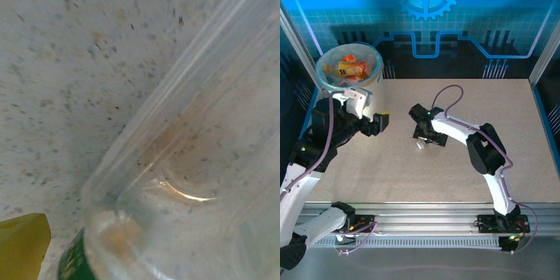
* **the bottle at pixel (227, 142) offset left or right of the fingertips:** 2.8 cm to the right
* **lens-to-bottle at pixel (227, 142) distance:** 10.7 cm
* **wrist-cam vertical offset from the gripper's centerline to the bottle at pixel (227, 142):** 2.3 cm up
